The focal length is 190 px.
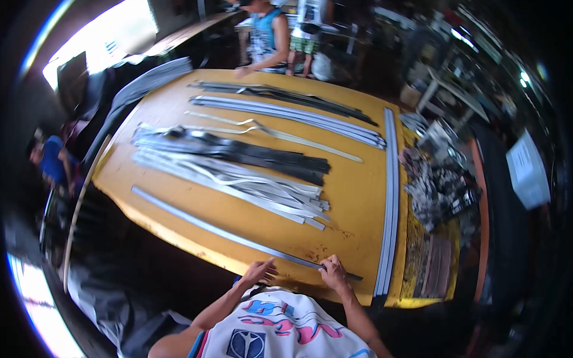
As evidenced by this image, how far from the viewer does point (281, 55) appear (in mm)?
1004

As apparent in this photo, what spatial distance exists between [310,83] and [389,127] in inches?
22.37

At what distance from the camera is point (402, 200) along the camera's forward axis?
0.74 meters

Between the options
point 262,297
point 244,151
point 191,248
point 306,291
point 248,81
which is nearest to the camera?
point 262,297

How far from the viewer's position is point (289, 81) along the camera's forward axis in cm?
109.4

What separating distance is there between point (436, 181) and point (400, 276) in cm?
47.1

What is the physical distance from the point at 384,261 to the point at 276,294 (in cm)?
45.2

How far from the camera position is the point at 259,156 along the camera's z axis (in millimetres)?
816

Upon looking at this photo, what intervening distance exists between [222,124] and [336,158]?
60.2cm

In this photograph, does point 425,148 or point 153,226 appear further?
point 425,148

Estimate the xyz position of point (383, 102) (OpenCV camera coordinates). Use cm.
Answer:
(65.4, -52.7, 105.3)

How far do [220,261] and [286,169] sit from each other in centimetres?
47.2

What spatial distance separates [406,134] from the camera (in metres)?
0.94

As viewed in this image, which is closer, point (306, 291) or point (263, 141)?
point (306, 291)

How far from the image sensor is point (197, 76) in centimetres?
116.4

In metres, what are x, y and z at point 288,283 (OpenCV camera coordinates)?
(0.010, 0.389, 0.611)

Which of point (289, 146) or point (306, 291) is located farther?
point (289, 146)

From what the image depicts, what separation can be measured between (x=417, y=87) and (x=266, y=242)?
265.7 cm

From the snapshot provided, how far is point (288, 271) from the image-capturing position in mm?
610

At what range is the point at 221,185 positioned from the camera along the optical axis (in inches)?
29.14

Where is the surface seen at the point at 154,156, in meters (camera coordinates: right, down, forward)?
(-0.710, -0.132, 0.813)

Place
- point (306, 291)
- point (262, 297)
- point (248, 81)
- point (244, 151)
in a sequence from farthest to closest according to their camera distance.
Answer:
point (248, 81) > point (244, 151) > point (306, 291) > point (262, 297)

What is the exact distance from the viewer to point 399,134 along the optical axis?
0.93 meters
